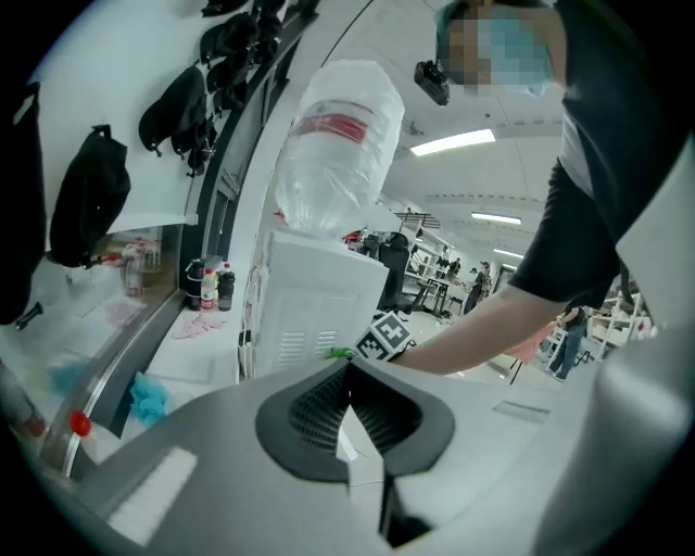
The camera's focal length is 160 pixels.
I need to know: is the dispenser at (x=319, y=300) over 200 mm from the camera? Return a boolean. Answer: true
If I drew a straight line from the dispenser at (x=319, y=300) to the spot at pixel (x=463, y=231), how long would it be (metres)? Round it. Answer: about 5.72 m
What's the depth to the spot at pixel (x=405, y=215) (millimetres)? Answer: about 4811 mm
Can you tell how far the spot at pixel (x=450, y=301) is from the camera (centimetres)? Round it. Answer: about 384 cm
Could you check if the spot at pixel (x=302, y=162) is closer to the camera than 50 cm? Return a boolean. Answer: true
